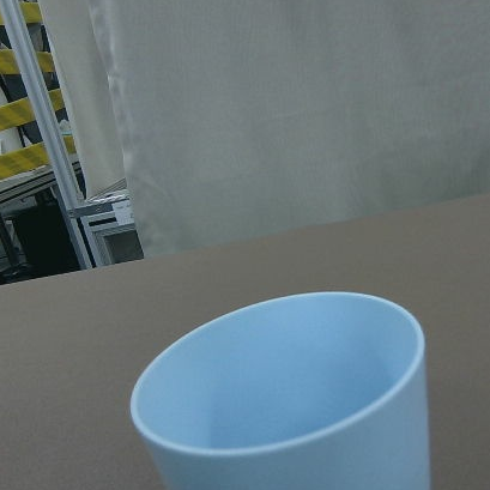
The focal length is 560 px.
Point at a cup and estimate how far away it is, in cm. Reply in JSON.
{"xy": [284, 407], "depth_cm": 19.0}
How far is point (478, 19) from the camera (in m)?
1.046
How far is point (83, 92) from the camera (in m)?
1.305
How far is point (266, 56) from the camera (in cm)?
108.2
